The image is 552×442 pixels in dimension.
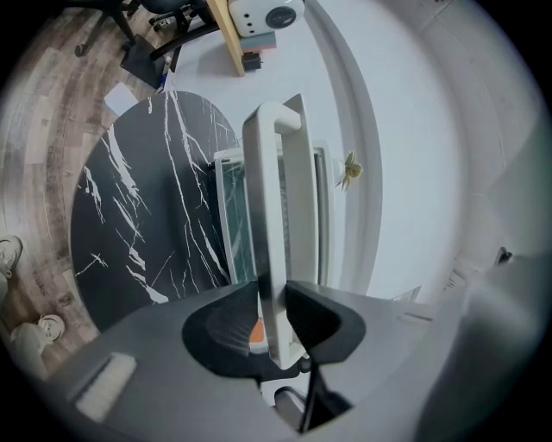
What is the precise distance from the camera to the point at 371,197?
737mm

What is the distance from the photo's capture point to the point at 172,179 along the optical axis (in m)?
0.166

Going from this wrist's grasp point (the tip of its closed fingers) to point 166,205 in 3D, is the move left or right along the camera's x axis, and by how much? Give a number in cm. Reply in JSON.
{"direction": "left", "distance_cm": 15.7}

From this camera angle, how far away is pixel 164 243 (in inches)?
5.72

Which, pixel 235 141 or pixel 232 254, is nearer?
pixel 232 254

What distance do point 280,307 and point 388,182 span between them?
2.959 feet

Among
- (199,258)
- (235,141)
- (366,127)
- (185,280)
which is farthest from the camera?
(366,127)

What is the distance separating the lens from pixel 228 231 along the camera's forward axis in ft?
0.917

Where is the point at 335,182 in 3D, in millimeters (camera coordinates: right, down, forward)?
(152, -89, 295)

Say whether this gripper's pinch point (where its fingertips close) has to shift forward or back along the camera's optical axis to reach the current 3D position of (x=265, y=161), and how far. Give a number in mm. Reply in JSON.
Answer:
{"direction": "back", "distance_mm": 22}

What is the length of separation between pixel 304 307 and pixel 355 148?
99.0cm

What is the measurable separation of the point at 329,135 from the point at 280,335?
0.964 m

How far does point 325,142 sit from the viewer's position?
9.27 inches

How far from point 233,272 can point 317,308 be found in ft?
0.870

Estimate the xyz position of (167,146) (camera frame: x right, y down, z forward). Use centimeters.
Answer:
(-15.7, -10.9, 14.8)

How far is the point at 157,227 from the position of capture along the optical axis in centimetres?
13.6

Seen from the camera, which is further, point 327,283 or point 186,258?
point 327,283

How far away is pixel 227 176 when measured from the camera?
0.267 meters

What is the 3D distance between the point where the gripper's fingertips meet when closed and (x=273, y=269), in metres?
0.020

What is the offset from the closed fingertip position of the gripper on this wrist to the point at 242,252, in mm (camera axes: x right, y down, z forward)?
(-78, 26, 187)

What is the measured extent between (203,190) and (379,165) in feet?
2.914

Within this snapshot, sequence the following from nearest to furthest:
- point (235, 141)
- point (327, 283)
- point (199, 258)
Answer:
point (199, 258)
point (327, 283)
point (235, 141)

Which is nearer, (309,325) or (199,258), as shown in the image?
(309,325)

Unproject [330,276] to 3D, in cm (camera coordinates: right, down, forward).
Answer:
(13.7, 13.6, 27.8)

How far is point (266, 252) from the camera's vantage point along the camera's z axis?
0.317 feet

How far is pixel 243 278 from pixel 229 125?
0.517 m

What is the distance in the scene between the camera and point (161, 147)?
137 mm
